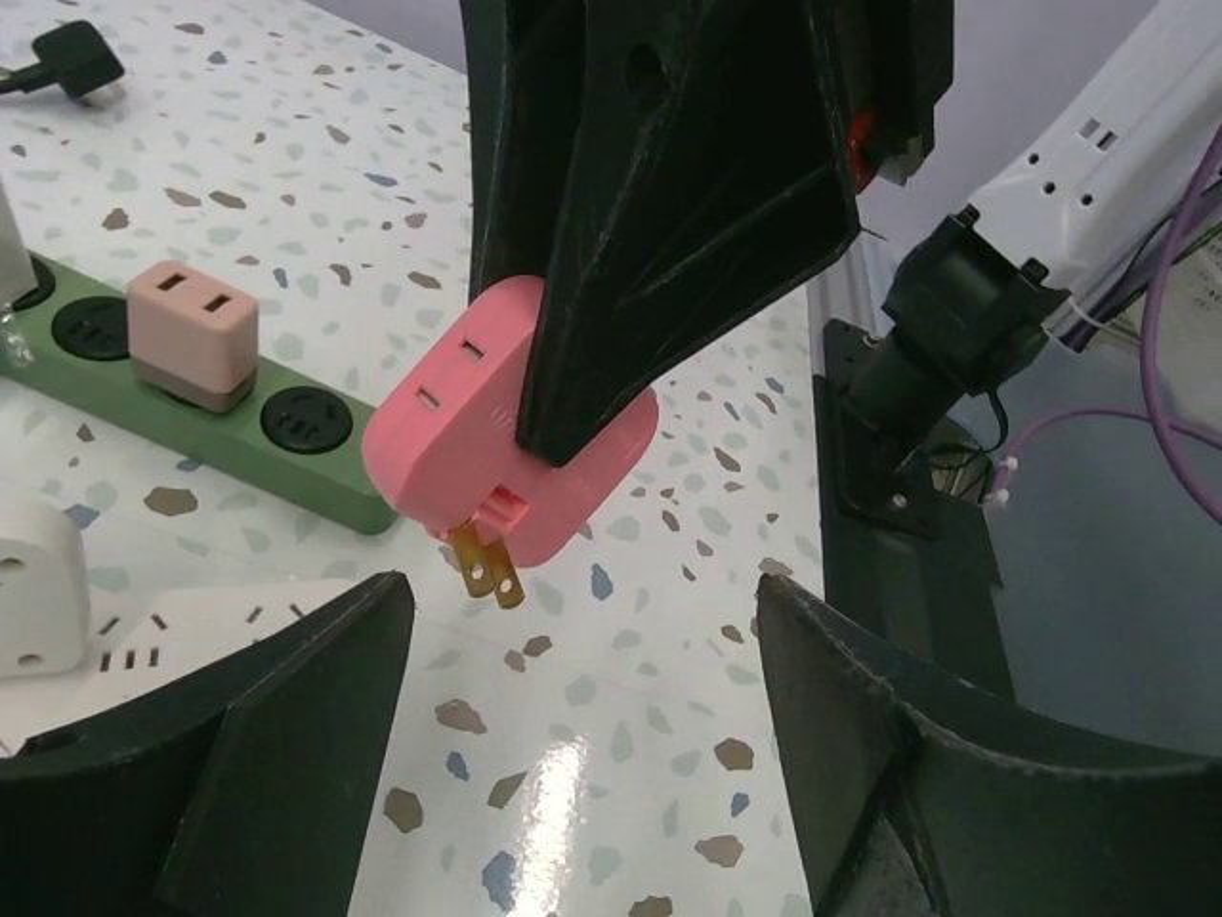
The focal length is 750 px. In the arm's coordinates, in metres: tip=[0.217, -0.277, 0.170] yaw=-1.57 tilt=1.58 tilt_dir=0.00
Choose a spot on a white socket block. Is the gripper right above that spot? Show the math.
White socket block: at (44, 591)
Going straight down, the gripper lands at: (445, 827)
Gap right in the picture ≈ -0.123 m
Gap up in the picture ≈ 0.026 m
Picture right, in the arm's axes = (cos(yaw), sin(yaw)) = (cos(-1.57), sin(-1.57)) = (0.001, -1.000)
Picture up, in the arm's axes = (-sin(yaw), cos(yaw)) = (1.000, 0.001)
Move = gap right × picture right + gap up × picture up = -0.123 × (0.001, -1.000) + 0.026 × (1.000, 0.001) = (0.026, 0.123) m
Goal = tip + move = (0.217, -0.277) + (0.026, 0.123) = (0.243, -0.154) m
Distance to move = √(0.026² + 0.123²) = 0.126 m
Lined up (within 0.02 m)? 0.126 ≥ 0.02, so no
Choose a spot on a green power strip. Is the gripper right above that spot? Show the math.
Green power strip: at (329, 486)
Going straight down, the gripper lands at: (445, 827)
Gap right in the picture ≈ -0.070 m
Gap up in the picture ≈ 0.118 m
Picture right, in the arm's axes = (cos(yaw), sin(yaw)) = (cos(-1.57), sin(-1.57)) = (0.001, -1.000)
Picture up, in the arm's axes = (-sin(yaw), cos(yaw)) = (1.000, 0.001)
Move = gap right × picture right + gap up × picture up = -0.070 × (0.001, -1.000) + 0.118 × (1.000, 0.001) = (0.118, 0.070) m
Goal = tip + move = (0.217, -0.277) + (0.118, 0.070) = (0.335, -0.207) m
Distance to move = √(0.118² + 0.070²) = 0.137 m
Lined up (within 0.02 m)? 0.137 ≥ 0.02, so no
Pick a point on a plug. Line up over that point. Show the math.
Plug: at (193, 325)
Going straight down, the gripper lands at: (445, 827)
Gap right in the picture ≈ -0.125 m
Gap up in the picture ≈ 0.136 m
Picture right, in the arm's axes = (cos(yaw), sin(yaw)) = (cos(-1.57), sin(-1.57)) = (0.001, -1.000)
Picture up, in the arm's axes = (-sin(yaw), cos(yaw)) = (1.000, 0.001)
Move = gap right × picture right + gap up × picture up = -0.125 × (0.001, -1.000) + 0.136 × (1.000, 0.001) = (0.136, 0.125) m
Goal = tip + move = (0.217, -0.277) + (0.136, 0.125) = (0.353, -0.152) m
Distance to move = √(0.136² + 0.125²) = 0.185 m
Lined up before the move (within 0.02 m)? 0.185 ≥ 0.02, so no
